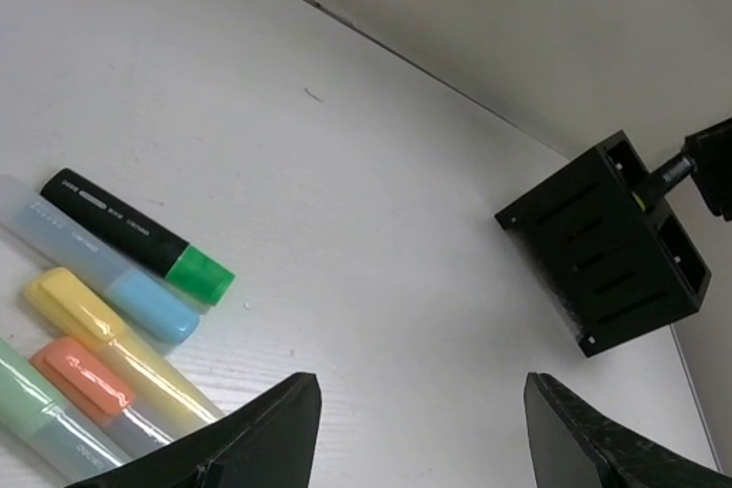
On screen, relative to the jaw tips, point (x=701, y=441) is lower.
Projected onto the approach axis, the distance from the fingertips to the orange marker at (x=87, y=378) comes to 62mm.
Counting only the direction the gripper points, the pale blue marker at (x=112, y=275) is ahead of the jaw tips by 119mm.
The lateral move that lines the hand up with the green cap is 134mm to the left.
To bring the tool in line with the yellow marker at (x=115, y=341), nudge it left.
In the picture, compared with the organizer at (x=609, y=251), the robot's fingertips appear lower.
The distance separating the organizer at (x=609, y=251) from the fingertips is 444mm.
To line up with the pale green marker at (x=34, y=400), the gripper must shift left.
